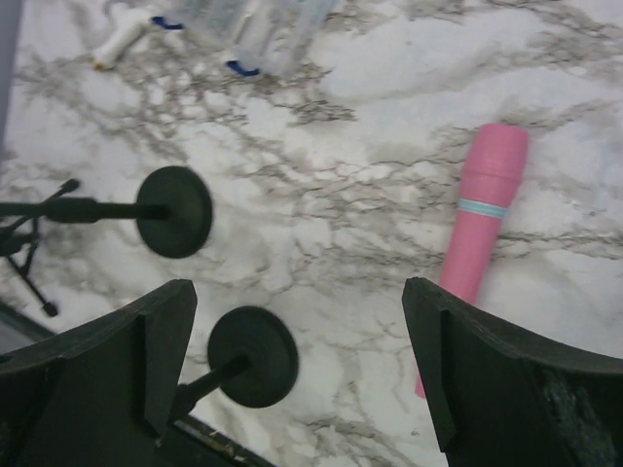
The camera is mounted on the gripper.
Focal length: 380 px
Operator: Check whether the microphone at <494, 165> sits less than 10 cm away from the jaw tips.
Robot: no
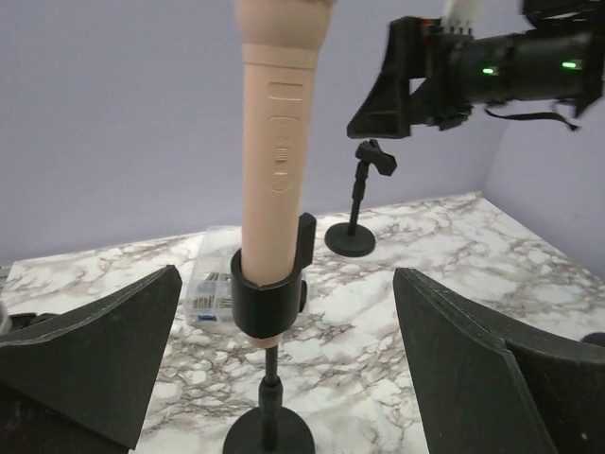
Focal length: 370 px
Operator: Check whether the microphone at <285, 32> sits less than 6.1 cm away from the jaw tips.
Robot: no
